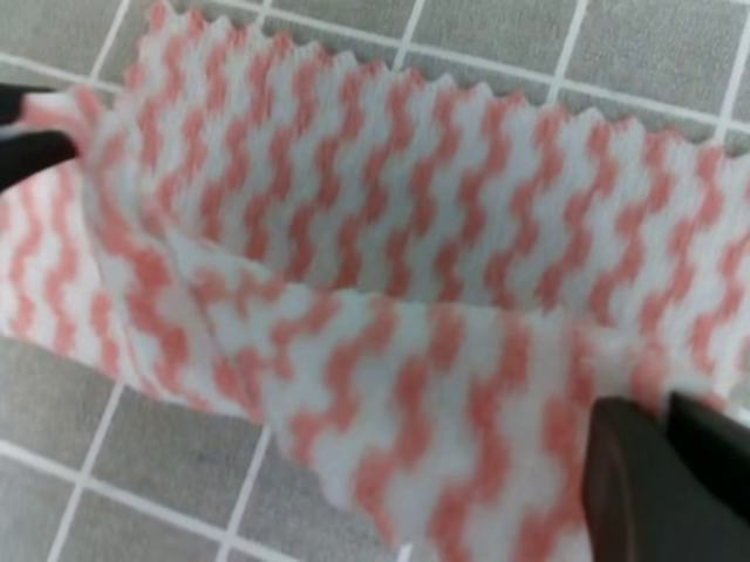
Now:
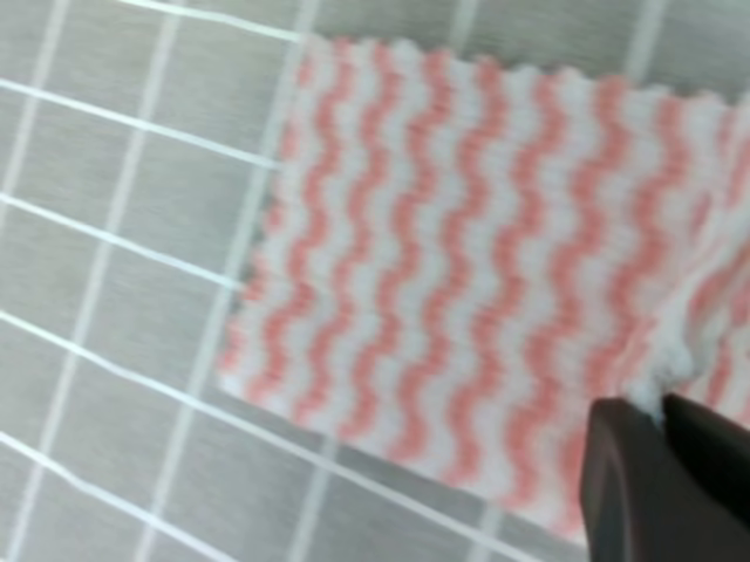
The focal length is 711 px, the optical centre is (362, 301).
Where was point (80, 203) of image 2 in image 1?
out of view
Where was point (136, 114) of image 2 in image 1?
out of view
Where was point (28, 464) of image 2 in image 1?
out of view
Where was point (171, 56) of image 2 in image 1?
out of view
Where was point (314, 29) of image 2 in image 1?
out of view
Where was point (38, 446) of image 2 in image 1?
out of view
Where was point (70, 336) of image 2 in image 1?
out of view
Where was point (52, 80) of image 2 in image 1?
out of view
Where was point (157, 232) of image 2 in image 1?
out of view
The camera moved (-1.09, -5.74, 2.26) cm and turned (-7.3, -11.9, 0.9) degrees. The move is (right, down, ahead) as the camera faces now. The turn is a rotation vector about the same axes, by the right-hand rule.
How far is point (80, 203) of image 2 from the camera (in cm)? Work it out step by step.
Same point in image 1: out of view, so can't triangulate
Depth ~ 24.1 cm
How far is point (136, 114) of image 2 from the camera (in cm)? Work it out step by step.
Same point in image 1: out of view, so can't triangulate
Depth ~ 23.5 cm
